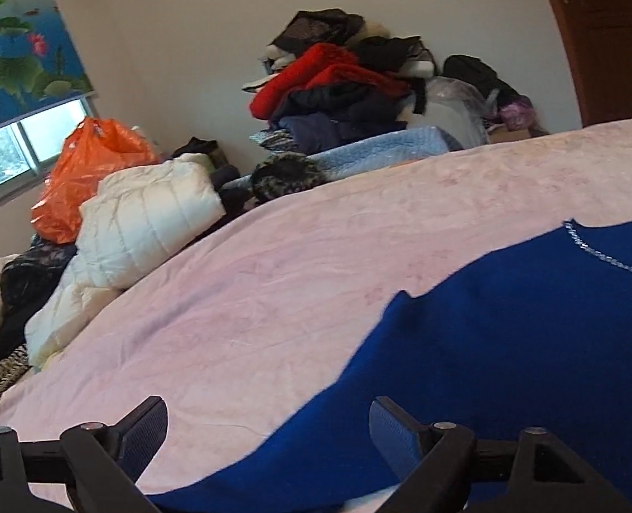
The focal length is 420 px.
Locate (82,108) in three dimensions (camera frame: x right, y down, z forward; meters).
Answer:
(-1.380, -0.948, 2.130)

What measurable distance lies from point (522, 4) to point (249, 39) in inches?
62.71

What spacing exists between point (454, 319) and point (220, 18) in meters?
2.544

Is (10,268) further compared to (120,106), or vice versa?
(120,106)

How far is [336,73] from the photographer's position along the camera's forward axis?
1.590 meters

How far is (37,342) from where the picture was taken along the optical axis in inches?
22.45

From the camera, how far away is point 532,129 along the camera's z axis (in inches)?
75.58

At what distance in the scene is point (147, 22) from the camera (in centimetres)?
231.7

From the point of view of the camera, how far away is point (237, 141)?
260.3cm

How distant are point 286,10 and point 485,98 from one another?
120.5 cm

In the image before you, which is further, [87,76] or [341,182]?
[87,76]

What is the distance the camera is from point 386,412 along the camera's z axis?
4.81 inches

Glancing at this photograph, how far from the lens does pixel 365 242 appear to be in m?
0.460

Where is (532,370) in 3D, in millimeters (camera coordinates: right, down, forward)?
(129, 62, 214)

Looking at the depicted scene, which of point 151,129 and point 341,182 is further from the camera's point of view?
point 151,129

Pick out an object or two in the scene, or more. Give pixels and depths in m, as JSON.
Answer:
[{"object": "pink bed", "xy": [274, 277], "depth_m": 0.456}]

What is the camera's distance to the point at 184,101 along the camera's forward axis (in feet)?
8.387

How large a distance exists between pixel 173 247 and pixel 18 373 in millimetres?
377
